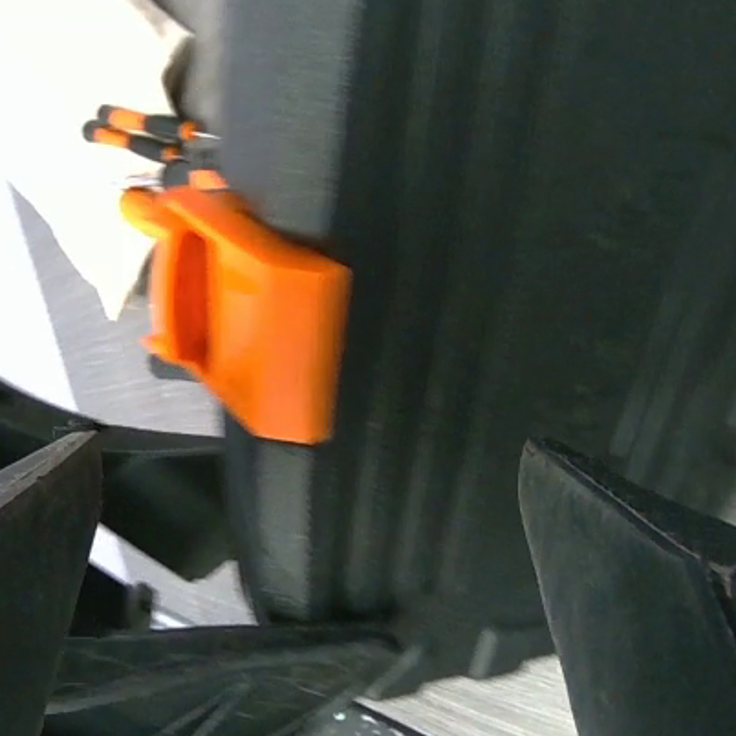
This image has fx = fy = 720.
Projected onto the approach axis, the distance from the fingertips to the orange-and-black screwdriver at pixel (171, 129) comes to 0.298m.
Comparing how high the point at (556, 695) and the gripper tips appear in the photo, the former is lower.
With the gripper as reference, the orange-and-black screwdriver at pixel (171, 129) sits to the left.
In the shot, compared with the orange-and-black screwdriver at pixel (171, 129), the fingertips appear lower.
